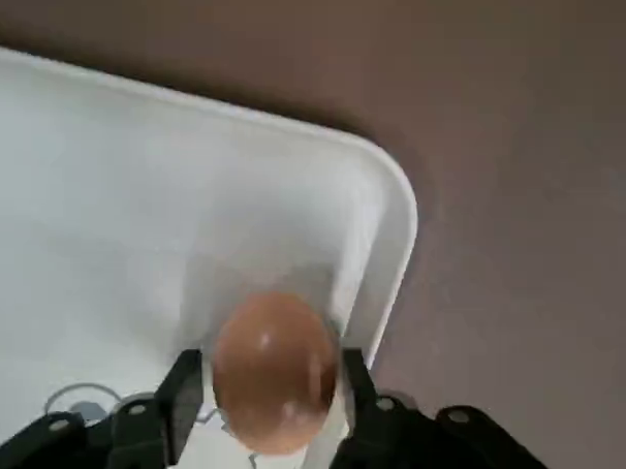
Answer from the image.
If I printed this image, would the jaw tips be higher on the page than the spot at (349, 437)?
Yes.
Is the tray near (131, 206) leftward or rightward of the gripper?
Left.
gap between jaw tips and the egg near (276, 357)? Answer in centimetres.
Around 2.3 centimetres.
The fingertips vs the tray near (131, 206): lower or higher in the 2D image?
Lower.
